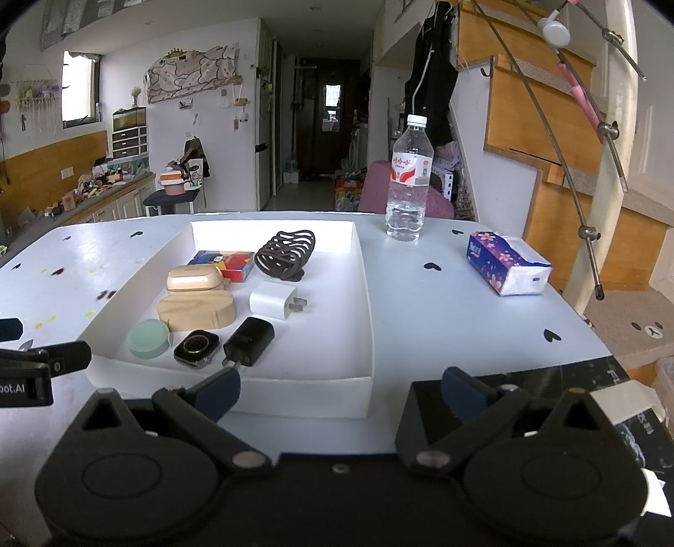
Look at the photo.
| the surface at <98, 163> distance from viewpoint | 2.10 meters |
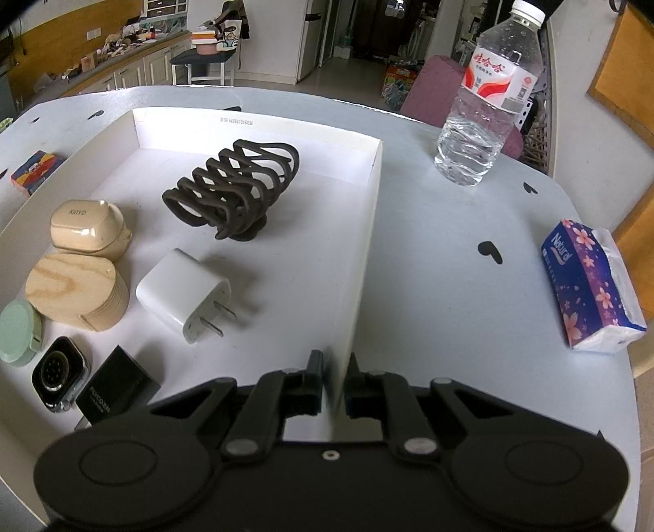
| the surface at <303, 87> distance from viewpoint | 2.16 meters |
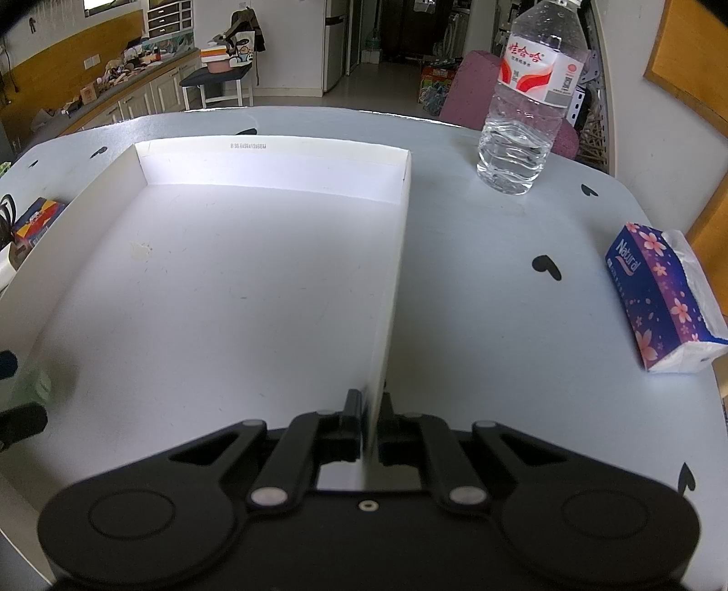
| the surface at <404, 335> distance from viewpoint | 0.19 meters |
